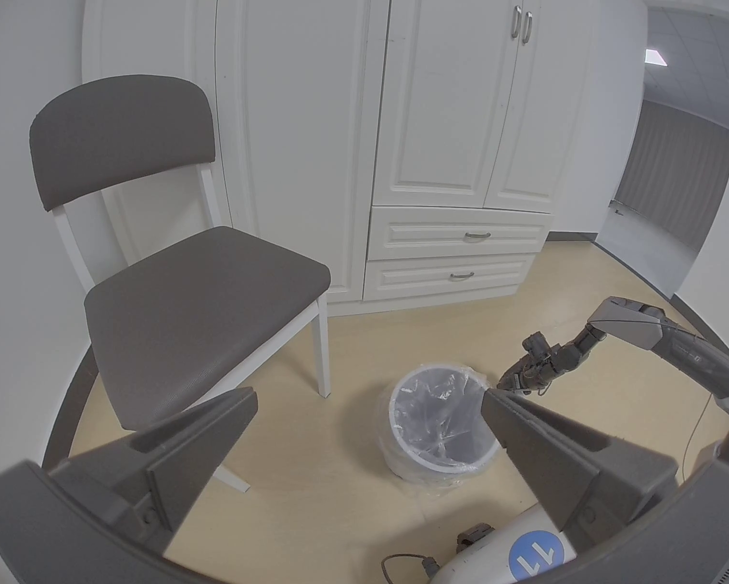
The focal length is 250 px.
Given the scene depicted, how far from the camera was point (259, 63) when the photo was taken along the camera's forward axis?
0.398 metres

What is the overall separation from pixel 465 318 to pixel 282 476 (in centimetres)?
85.7

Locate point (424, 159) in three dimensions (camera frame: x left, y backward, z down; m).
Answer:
(-0.171, -0.634, -0.373)

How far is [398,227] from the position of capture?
0.752 m

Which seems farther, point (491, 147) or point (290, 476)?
point (491, 147)

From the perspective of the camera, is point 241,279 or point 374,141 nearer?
point 241,279

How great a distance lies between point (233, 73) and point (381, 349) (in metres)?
0.900

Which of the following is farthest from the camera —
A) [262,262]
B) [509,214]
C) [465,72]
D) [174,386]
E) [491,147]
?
[509,214]

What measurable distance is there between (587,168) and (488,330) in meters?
1.654

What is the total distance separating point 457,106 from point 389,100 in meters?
0.199

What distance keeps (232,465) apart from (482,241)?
41.11 inches

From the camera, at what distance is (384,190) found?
67.2 centimetres

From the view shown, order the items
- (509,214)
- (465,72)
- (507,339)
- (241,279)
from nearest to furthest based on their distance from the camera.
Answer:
(241,279) → (465,72) → (509,214) → (507,339)

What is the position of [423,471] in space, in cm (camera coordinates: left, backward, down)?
(-10.1, -37.6, 31.2)

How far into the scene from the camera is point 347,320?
3.143 ft

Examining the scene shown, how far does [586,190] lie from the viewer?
1487 millimetres

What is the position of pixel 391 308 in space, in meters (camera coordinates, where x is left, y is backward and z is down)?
(-0.107, -1.001, 0.068)

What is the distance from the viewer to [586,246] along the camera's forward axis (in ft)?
5.850

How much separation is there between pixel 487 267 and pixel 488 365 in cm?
39.3

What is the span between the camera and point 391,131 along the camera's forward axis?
0.567 m

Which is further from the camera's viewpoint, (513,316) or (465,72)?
(513,316)

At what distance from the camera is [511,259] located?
0.961 meters

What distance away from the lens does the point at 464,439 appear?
0.505 metres
